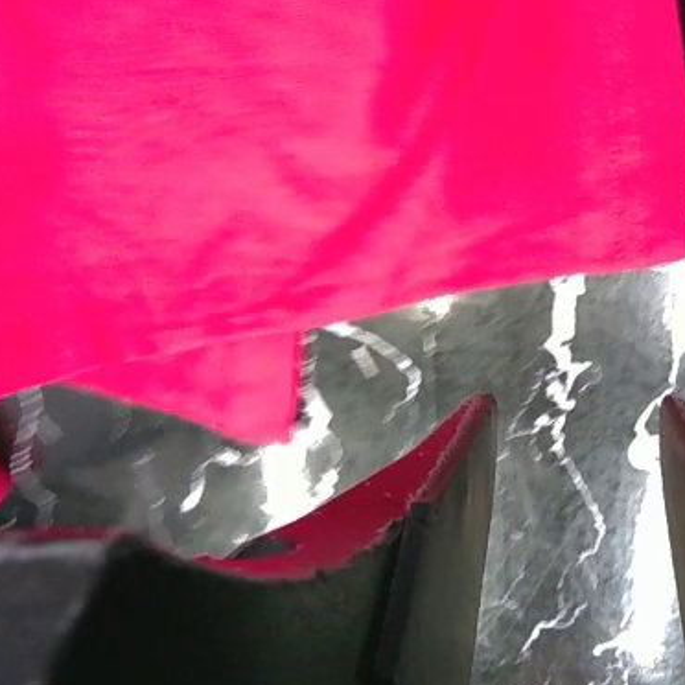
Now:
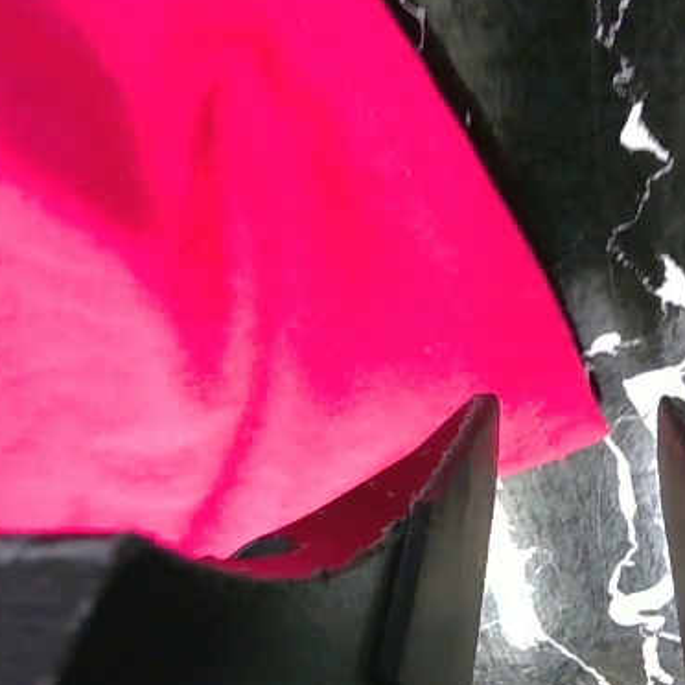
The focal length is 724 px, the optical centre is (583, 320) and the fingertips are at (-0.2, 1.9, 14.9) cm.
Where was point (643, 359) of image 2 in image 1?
out of view
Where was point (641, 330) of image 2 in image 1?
out of view
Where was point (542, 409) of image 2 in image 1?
[647, 217]
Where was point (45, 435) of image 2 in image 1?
[252, 129]
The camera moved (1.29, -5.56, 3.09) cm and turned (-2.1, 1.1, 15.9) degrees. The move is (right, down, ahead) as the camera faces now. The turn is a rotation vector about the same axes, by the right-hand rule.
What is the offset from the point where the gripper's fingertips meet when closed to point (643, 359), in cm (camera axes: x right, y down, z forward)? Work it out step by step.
Match in image 1: out of view, so can't triangulate
Depth by eye ~ 16.0 cm
Right of the camera = (x - centre x) * depth / focal length = (643 - 583) * 16.0 / 724 = 1.3 cm
Down from the camera = (y - centre y) * depth / focal length = (359 - 320) * 16.0 / 724 = 0.9 cm
From the fingertips = (right, down, depth) - fingertips = (1.3, 0.9, 16.0) - (-0.2, 1.9, 14.9) = (1.5, -1.0, 1.1) cm
If I closed now, would that point be between the fingertips? no
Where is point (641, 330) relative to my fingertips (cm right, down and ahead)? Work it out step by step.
Match in image 1: out of view, so can't triangulate
Depth by eye ~ 15.6 cm
Right of the camera = (x - centre x) * depth / focal length = (641 - 583) * 15.6 / 724 = 1.2 cm
Down from the camera = (y - centre y) * depth / focal length = (330 - 320) * 15.6 / 724 = 0.2 cm
From the fingertips = (right, down, depth) - fingertips = (1.2, 0.2, 15.6) - (-0.2, 1.9, 14.9) = (1.4, -1.7, 0.7) cm
If I closed now, would that point be between the fingertips? no
